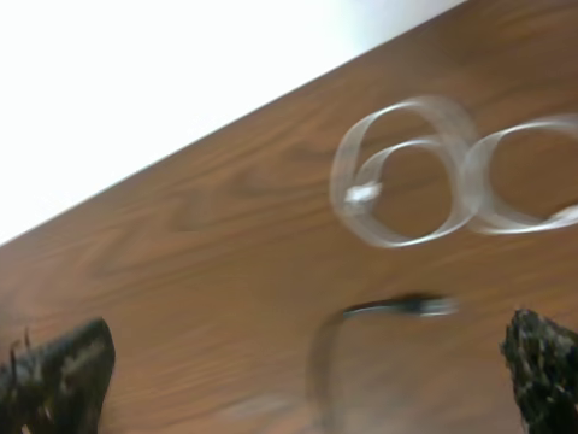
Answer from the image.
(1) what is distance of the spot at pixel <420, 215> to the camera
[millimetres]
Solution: 353 millimetres
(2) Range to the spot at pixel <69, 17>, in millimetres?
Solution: 297 millimetres
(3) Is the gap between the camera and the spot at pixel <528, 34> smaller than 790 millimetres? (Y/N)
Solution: Y
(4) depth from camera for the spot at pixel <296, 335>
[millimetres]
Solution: 382 millimetres
